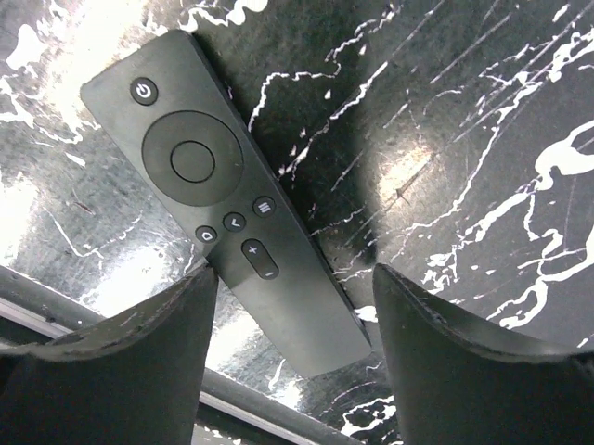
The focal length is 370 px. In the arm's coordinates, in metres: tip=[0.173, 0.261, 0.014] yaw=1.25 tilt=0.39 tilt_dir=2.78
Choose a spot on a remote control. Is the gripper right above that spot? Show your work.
Remote control: at (161, 104)
Spot straight below the gripper: (296, 273)
Gap right in the image ≈ -0.039 m
Gap up in the image ≈ 0.068 m
Image right, in the arm's axes = (cos(yaw), sin(yaw)) = (cos(1.25), sin(1.25)) = (0.315, 0.949)
Image up, in the arm's axes = (-sin(yaw), cos(yaw)) = (-0.949, 0.315)
Move = gap right × image right + gap up × image up = -0.039 × (0.315, 0.949) + 0.068 × (-0.949, 0.315) = (-0.077, -0.016) m
New position = tip + move = (0.173, 0.261) + (-0.077, -0.016) = (0.096, 0.245) m
Distance to move = √((-0.077)² + (-0.016)²) = 0.079 m
Lined up (within 0.02 m)? 0.079 ≥ 0.02, so no
